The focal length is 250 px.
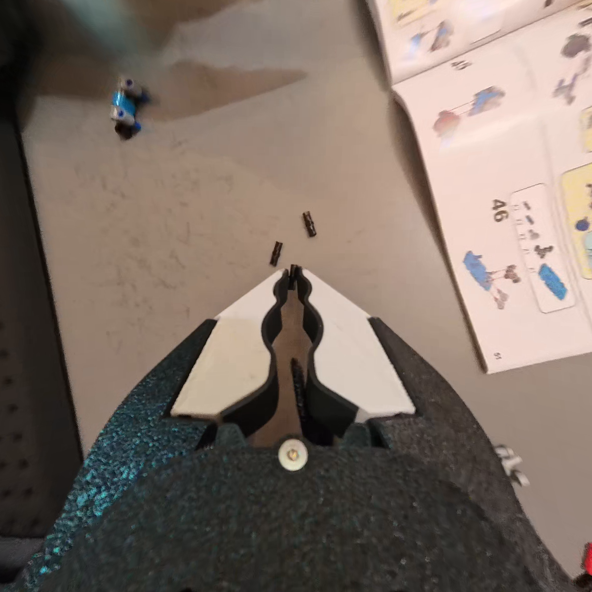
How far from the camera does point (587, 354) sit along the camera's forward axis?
140 mm

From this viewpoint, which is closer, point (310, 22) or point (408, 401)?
point (408, 401)

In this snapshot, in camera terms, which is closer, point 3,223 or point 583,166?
point 583,166

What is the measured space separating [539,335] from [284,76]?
22.6 centimetres

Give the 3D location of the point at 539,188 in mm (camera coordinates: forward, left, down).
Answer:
(135, -132, -59)

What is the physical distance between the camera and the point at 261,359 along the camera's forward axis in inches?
3.09

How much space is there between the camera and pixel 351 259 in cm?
16.2

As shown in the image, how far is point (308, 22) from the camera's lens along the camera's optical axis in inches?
6.40

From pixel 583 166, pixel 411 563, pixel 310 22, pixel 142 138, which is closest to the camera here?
pixel 411 563

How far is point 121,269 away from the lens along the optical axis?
7.64 inches

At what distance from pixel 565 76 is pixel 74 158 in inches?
12.65

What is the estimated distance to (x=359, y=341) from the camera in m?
0.084

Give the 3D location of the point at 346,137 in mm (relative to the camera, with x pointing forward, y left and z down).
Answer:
(161, -33, -103)

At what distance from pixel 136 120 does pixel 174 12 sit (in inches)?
3.16

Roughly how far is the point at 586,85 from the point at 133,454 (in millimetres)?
239

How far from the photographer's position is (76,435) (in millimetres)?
203

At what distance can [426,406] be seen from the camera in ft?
0.212

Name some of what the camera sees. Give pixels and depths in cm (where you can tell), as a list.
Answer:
- small blue-and-white assembly (126, 107): 17.6 cm
- small black pin (293, 274)
